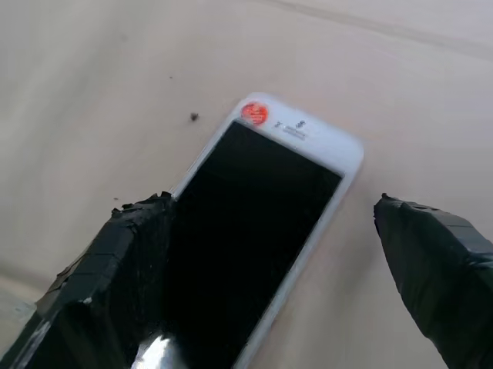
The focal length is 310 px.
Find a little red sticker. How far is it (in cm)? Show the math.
Position in the image: (254, 111)
Endpoints: (245, 106), (266, 119)
Apparent size = sqrt((266 - 245)^2 + (119 - 106)^2) = 25 px
Physical size: about 1.1 cm
Distance = focal length * physical size / apparent size = 310 * 1.1 / 25 = 13.6 cm
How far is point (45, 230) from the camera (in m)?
0.115
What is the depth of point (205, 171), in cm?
12.0
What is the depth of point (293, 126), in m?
0.124
